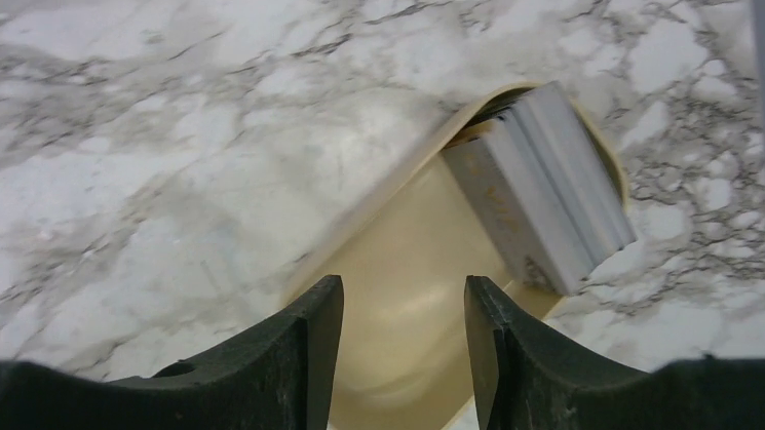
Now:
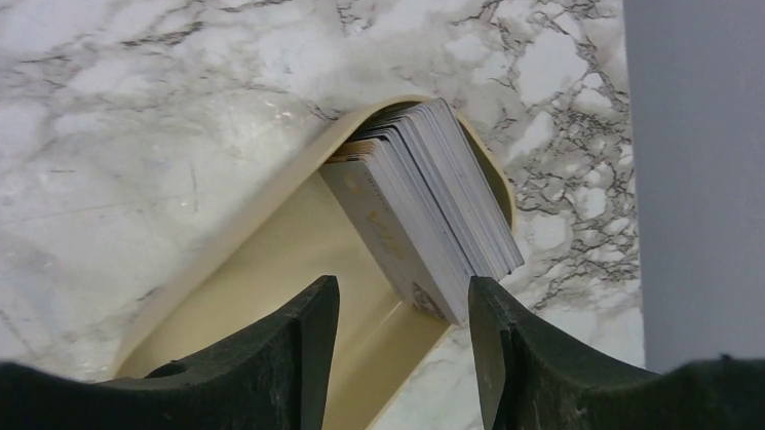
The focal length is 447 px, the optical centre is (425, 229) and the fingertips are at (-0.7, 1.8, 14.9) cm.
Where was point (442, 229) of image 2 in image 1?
[554, 202]
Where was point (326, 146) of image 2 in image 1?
[446, 133]
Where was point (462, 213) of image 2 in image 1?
[574, 188]
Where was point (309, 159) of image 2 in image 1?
[431, 146]
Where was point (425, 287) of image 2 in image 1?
[538, 260]
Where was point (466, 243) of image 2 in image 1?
[578, 216]
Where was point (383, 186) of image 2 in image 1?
[499, 161]
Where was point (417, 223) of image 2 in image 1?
[531, 195]
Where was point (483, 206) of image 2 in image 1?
[595, 182]
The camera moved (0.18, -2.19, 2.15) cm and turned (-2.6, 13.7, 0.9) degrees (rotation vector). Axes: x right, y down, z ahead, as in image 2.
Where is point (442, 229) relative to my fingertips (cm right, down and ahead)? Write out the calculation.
Match in image 1: (554, 202)
Lens distortion: small
With the camera's turn undone = (554, 202) rotated by (2.6, -13.7, -0.9) degrees = (443, 182)
Parallax in y = 182 − 229 = -47 px
Pixels from centre = 182 − 229 = -47 px
Depth = (focal length × move down − pixels from centre × move ahead) / parallax = (447 × (-2.19) − (-47) × 2.15) / (-47) = (-978.93 − (-101.05)) / (-47) = -877.88 / (-47) = 18.7 cm
Right of the camera = (x − centre x) × depth / focal length = (442 − 425) × 18.7 / 447 = 0.7 cm
Down from the camera = (y − centre y) × depth / focal length = (229 − 229) × 18.7 / 447 = 0.0 cm
Offset = (right, down, depth) − fingertips = (0.7, 0.0, 18.7) − (-0.7, 1.8, 14.9) = (1.4, -1.8, 3.8) cm
Would the fingertips close on that exact spot? no
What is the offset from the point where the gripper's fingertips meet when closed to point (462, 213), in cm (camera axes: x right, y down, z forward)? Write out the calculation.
Match in image 1: (574, 188)
Lens distortion: small
With the camera's turn undone = (574, 188) rotated by (2.6, -13.7, -0.9) degrees = (462, 168)
Parallax in y = 168 − 213 = -45 px
Pixels from centre = 168 − 229 = -61 px
Depth = (focal length × move down − pixels from centre × move ahead) / parallax = (447 × (-2.19) − (-61) × 2.15) / (-45) = (-978.93 − (-131.15)) / (-45) = -847.78 / (-45) = 18.8 cm
Right of the camera = (x − centre x) × depth / focal length = (462 − 425) × 18.8 / 447 = 1.6 cm
Down from the camera = (y − centre y) × depth / focal length = (213 − 229) × 18.8 / 447 = -0.7 cm
Offset = (right, down, depth) − fingertips = (1.6, -0.7, 18.8) − (-0.7, 1.8, 14.9) = (2.3, -2.5, 3.9) cm
Would the fingertips close on that exact spot? no
